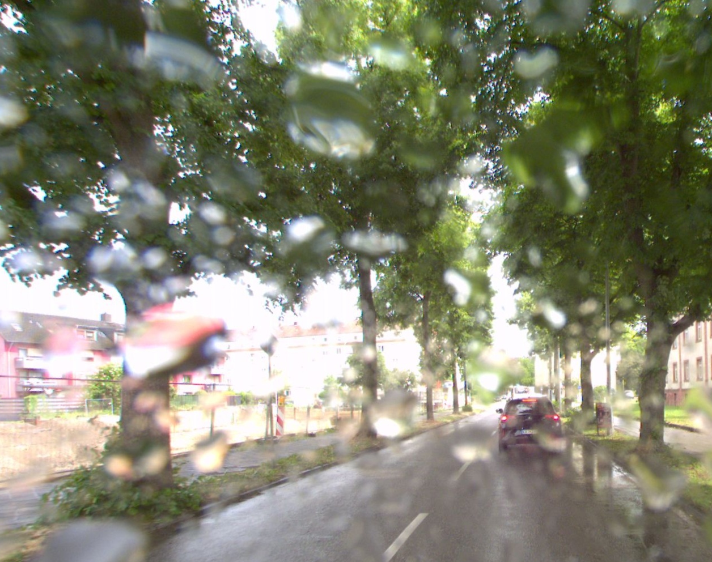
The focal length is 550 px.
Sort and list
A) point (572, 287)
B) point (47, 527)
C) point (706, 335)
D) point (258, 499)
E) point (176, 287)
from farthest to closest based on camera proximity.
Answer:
point (706, 335) → point (572, 287) → point (258, 499) → point (176, 287) → point (47, 527)

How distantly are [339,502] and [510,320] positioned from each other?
4353 cm

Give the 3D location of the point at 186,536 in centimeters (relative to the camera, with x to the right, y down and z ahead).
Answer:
(-236, 360, 825)

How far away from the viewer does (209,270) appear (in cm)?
939

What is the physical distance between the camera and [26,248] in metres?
8.12

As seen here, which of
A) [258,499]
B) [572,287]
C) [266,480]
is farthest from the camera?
[572,287]

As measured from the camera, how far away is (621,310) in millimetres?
21258

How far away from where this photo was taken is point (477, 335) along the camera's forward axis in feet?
153

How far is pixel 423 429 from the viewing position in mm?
27106

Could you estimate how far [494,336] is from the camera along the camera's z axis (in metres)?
44.0

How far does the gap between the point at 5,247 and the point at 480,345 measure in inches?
1577

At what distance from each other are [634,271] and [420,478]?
675 centimetres

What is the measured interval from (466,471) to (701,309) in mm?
5868

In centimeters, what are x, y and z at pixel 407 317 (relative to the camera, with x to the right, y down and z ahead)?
(296, 193, 3115)

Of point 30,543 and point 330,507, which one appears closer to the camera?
point 30,543

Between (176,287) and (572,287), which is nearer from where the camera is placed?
(176,287)

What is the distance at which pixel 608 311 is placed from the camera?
874 inches

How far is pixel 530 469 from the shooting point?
10907 millimetres

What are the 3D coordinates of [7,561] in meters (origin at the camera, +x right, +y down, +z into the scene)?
(-3.36, 2.81, 6.21)

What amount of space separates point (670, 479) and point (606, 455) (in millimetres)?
5383

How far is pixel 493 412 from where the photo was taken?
45.7 feet

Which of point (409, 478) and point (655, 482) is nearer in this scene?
point (655, 482)

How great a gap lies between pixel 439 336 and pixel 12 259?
3691cm
